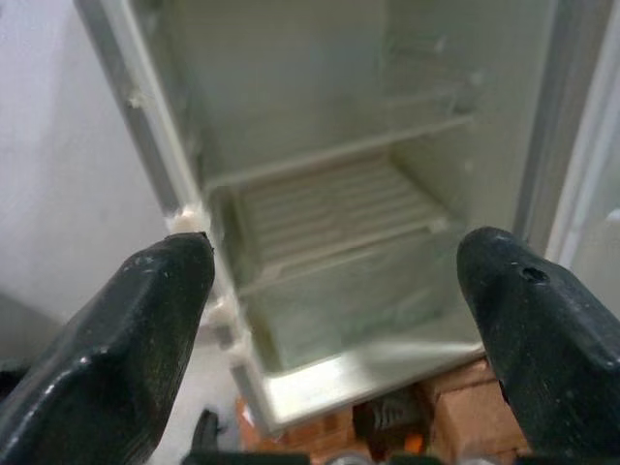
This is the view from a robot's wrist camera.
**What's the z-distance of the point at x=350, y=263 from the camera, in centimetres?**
59.9 centimetres.

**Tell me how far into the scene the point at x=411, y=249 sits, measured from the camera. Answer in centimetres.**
62.7 centimetres.

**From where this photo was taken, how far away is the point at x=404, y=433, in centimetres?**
81.7 centimetres.

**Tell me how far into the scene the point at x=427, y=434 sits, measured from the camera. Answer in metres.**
0.792 metres.

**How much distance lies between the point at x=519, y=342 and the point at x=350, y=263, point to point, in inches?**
20.7 inches.

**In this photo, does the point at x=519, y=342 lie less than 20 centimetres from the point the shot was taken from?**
Yes.

